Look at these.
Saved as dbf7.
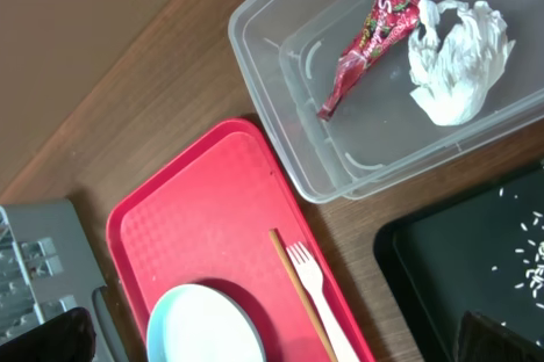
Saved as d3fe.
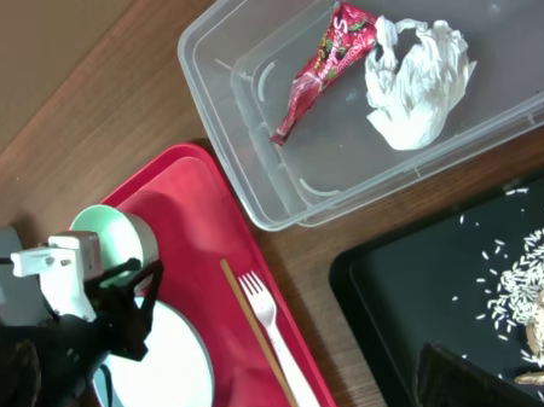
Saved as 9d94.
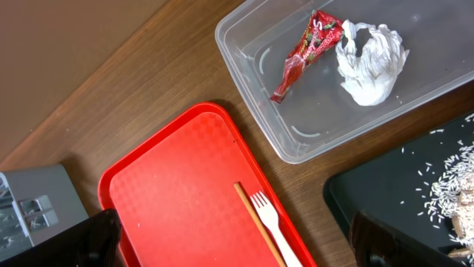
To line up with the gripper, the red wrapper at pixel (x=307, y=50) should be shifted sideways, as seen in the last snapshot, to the left.
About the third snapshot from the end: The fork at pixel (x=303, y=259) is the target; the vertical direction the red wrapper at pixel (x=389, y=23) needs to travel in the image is down.
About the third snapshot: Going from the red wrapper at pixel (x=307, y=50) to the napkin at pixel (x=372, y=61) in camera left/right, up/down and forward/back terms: 7 cm to the right, 3 cm down and 4 cm back.
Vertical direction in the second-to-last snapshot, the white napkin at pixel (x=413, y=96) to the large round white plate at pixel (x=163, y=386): down.
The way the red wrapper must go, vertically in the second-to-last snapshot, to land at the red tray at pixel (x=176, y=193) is down.
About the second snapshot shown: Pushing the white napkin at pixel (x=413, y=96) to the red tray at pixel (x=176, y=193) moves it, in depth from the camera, farther
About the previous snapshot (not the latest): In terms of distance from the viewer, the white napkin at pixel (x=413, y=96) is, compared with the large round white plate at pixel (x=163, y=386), closer.
